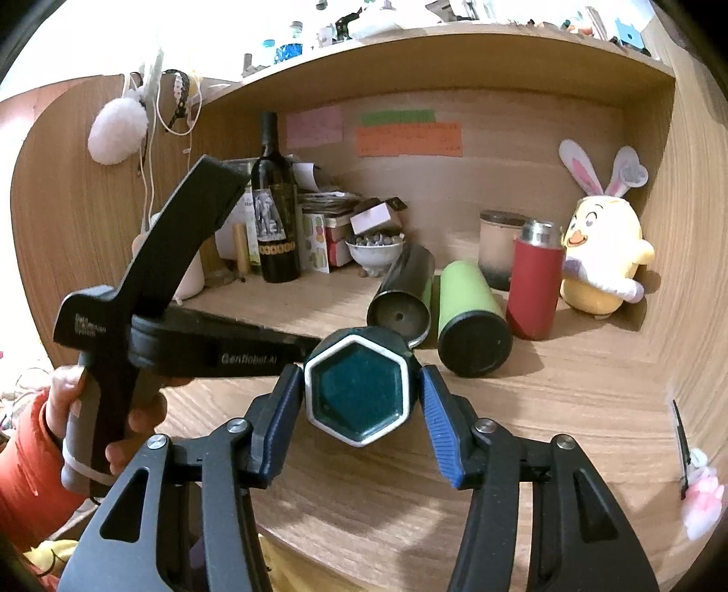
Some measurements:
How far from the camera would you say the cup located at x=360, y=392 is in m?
0.111
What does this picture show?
It shows a gripper grasping a dark, faceted object at a wooden desk with containers, a bottle and a plush toy on it.
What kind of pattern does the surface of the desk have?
Wood grain
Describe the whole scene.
A black gripper holds a dark object with a hexagonal end over a light wooden desk with a shelf above it. Behind it are green, black and red cylindrical containers, a dark bottle, a small white bowl and a yellow plush toy with bunny ears. Another black tool, held by a hand in an orange-red sleeve, reaches in from the left.
